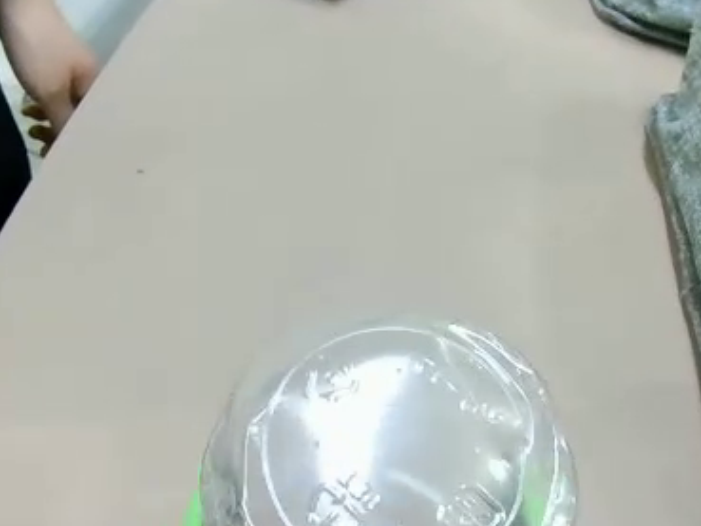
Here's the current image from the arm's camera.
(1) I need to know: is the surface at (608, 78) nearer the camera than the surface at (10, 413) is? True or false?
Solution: False.
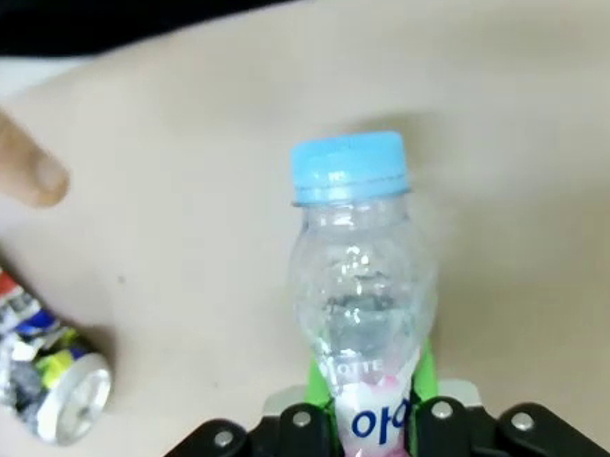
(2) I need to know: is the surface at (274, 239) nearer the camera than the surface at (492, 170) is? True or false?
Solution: False.
